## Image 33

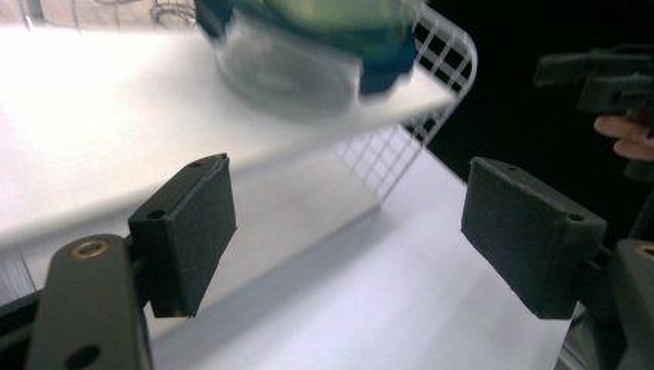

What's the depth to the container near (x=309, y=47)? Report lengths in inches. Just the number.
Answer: 7.1
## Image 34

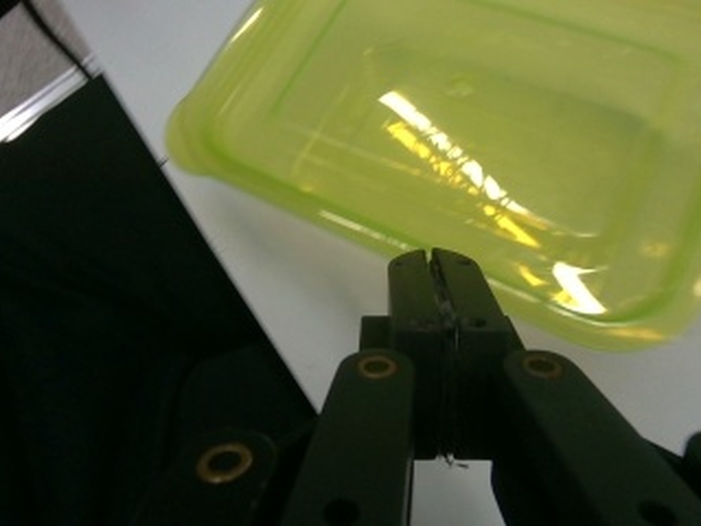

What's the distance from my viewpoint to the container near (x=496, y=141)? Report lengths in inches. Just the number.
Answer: 6.9
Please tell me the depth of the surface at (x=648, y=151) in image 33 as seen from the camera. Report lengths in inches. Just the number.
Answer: 12.3
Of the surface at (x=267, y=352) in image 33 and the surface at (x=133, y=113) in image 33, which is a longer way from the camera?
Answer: surface at (x=267, y=352) in image 33
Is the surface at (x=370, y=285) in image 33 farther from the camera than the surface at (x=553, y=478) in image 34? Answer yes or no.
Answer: Yes.
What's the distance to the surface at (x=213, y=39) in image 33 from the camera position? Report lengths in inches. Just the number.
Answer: 7.4
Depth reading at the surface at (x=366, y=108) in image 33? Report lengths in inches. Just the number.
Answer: 11.0
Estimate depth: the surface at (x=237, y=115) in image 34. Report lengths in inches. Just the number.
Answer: 8.2
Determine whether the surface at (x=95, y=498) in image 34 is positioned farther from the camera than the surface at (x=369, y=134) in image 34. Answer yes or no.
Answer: Yes.
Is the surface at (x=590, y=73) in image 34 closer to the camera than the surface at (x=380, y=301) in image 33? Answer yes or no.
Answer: Yes.
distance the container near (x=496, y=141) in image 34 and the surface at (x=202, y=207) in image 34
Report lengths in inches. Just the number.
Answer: 4.7
